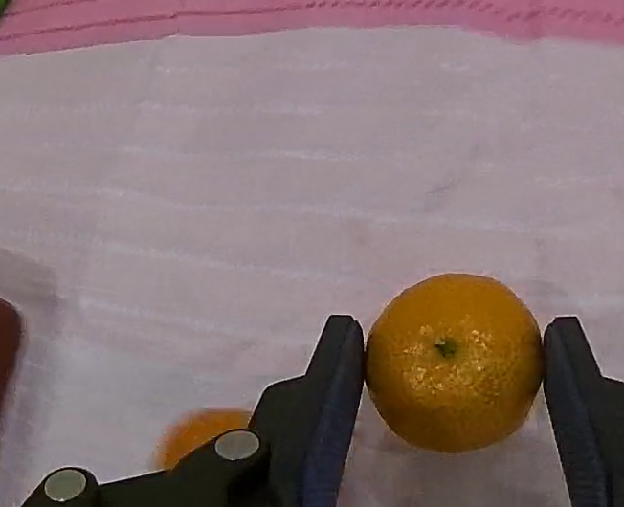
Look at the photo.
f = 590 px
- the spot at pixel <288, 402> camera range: 3.8 in
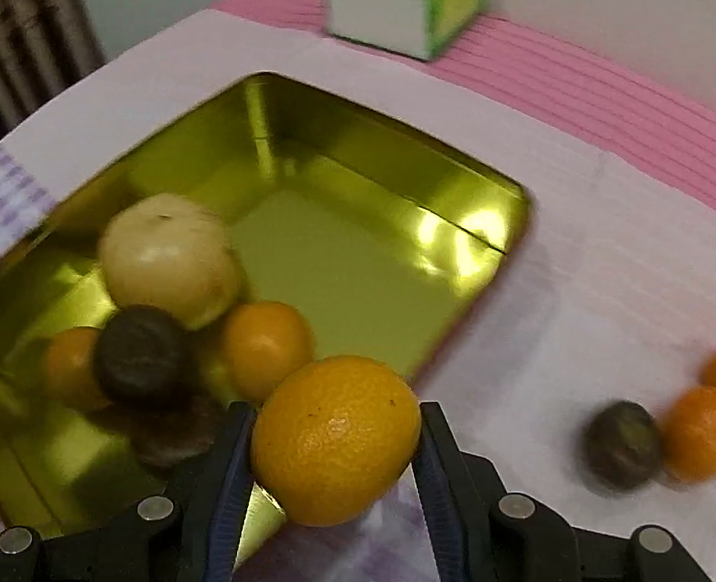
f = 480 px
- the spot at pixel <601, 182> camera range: 10.3 in
